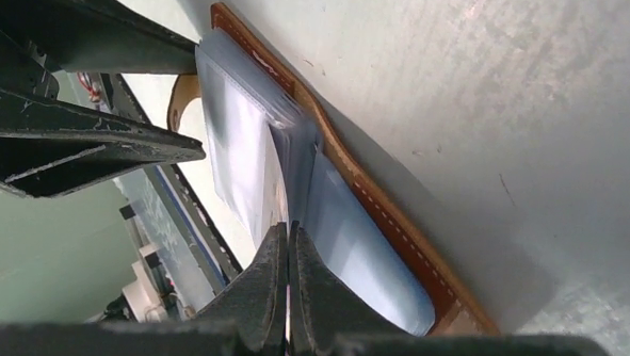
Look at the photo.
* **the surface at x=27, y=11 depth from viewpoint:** 17.3 cm
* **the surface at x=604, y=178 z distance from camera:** 8.2 cm
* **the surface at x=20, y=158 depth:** 17.7 cm
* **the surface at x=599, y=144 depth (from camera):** 8.0 cm
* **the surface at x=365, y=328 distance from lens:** 7.5 cm
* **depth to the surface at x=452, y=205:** 11.8 cm
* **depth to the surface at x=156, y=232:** 70.7 cm
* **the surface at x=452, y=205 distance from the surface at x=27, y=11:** 17.3 cm
